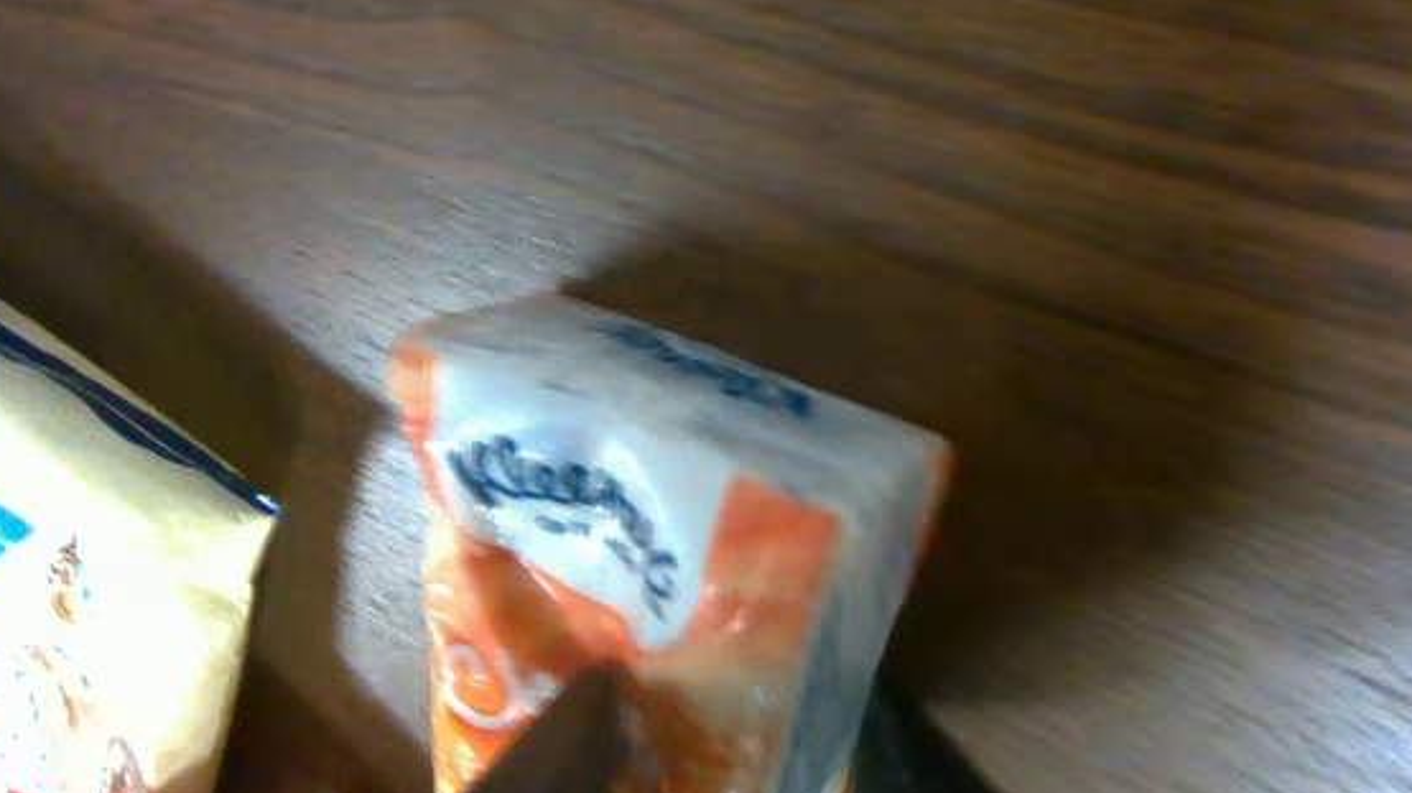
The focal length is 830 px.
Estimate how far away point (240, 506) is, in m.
0.132
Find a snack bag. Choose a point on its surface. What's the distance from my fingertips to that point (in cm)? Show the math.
Where the fingertips would meet: pixel (730, 711), depth ≈ 9.5 cm
Snack bag: pixel (684, 503), depth ≈ 7.2 cm
Forward = object depth − fingertip depth = 7.2 − 9.5 = -2.3 cm
Right of the fingertips ≈ -0.4 cm
Down from the fingertips ≈ -2.7 cm
Distance = √(forward² + right² + down²) = √((-2.3)² + (-0.4)² + (-2.7)²) = 3.6 cm
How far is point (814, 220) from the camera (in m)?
0.085
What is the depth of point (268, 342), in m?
0.136
